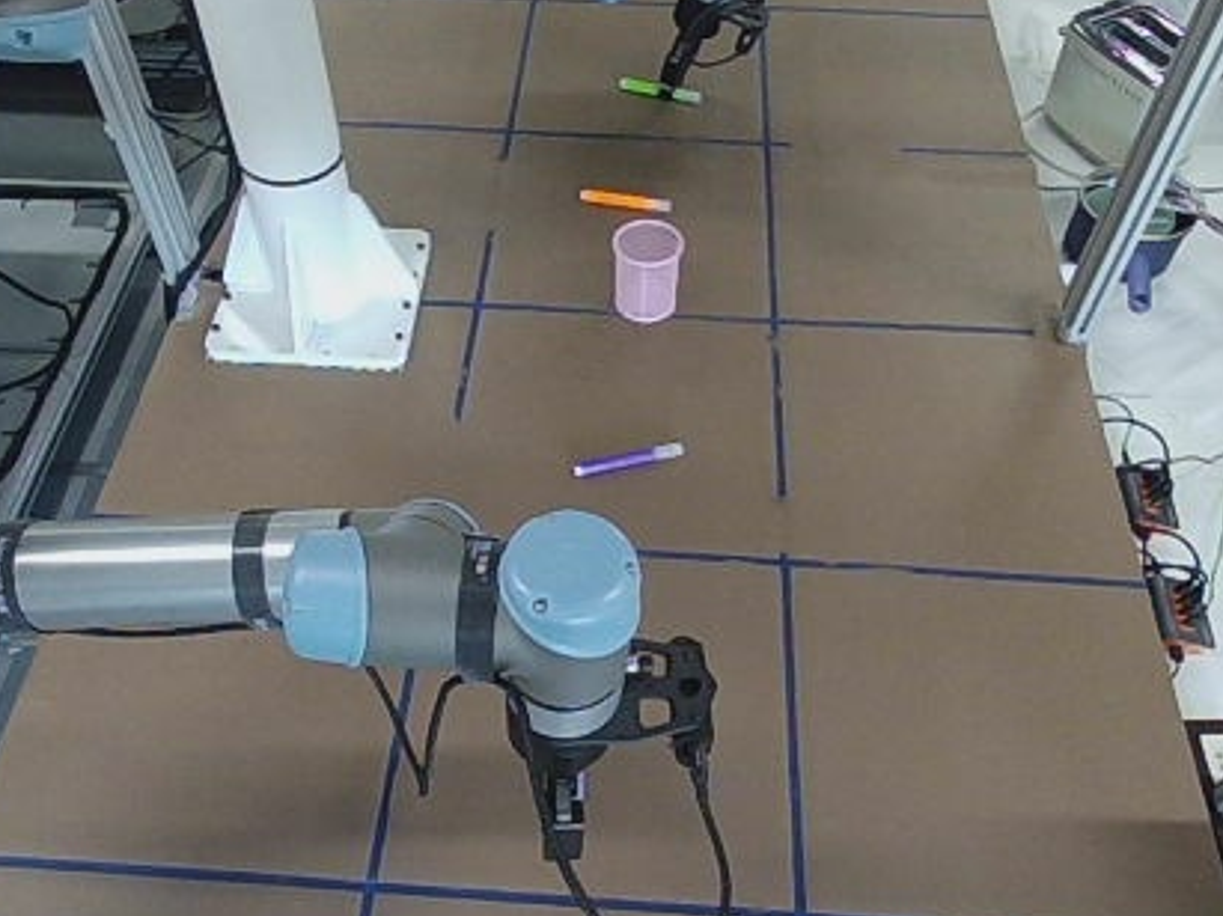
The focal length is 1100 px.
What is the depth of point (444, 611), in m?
0.59
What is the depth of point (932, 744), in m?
1.11
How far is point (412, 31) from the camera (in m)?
1.88
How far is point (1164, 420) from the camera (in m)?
1.50
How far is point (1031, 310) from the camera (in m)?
1.48
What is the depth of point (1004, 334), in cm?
145.2
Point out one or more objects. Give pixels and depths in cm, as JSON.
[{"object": "aluminium frame post", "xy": [1200, 81], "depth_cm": 113.0}, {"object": "blue saucepan with lid", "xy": [1173, 212], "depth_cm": 162.5}, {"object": "silver toaster", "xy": [1111, 57], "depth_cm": 177.0}]
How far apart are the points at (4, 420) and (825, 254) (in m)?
1.76
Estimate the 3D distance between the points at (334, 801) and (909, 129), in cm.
135.4
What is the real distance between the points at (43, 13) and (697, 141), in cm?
120.9
